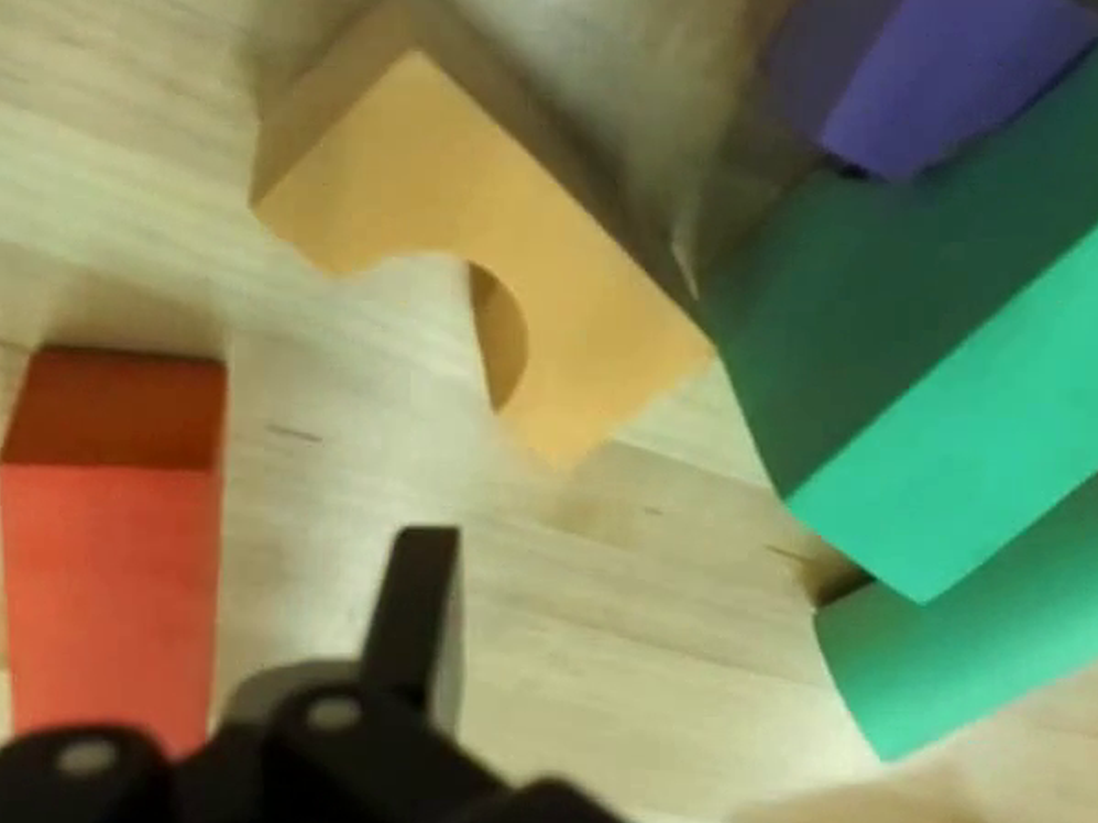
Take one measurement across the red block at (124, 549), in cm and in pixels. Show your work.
Actual span ≈ 3.6 cm
Opposite edges: (1, 545), (217, 553)
Apparent span = √((217 − 1)² + (553 − 545)²) = 216 px
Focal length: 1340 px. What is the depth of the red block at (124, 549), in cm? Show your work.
Depth = focal length × actual span ÷ apparent span = 1340 × 3.6 ÷ 216 = 22.3 cm
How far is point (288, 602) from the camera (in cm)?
30.1
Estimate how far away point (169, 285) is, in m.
0.252
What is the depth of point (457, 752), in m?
0.109
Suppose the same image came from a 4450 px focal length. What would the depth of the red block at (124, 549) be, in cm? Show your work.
Depth = focal length × actual span ÷ apparent span = 4450 × 3.6 ÷ 216 = 74.2 cm
